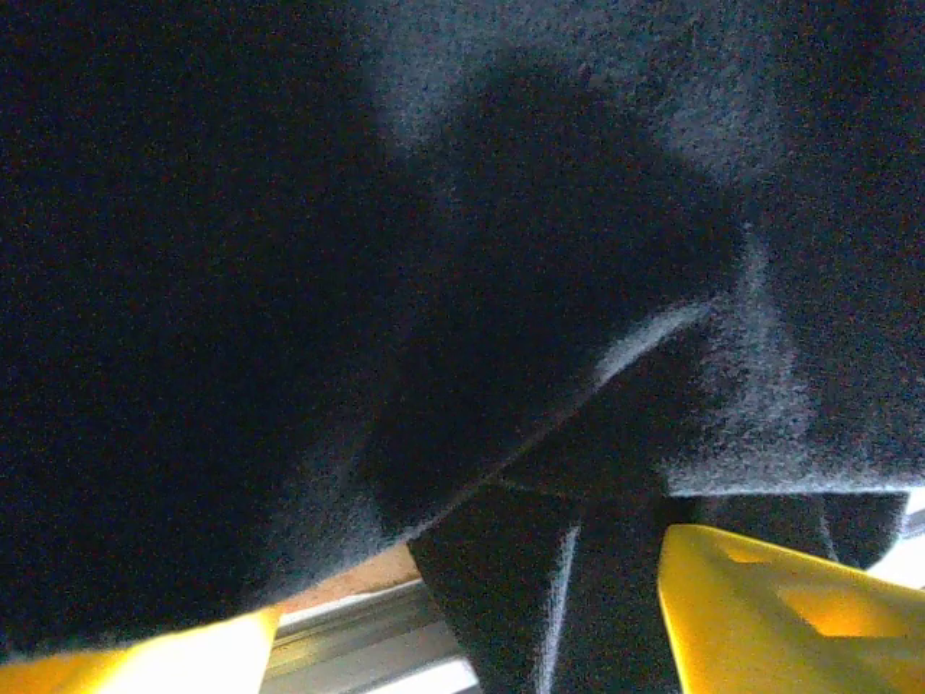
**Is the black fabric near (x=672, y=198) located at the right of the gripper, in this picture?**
Yes.

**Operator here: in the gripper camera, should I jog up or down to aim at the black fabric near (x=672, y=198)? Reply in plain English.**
Up, in the image.

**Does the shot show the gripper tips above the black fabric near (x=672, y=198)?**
No.

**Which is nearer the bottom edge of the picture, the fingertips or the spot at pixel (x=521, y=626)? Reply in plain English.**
The spot at pixel (x=521, y=626) is closer to the bottom edge than the fingertips.

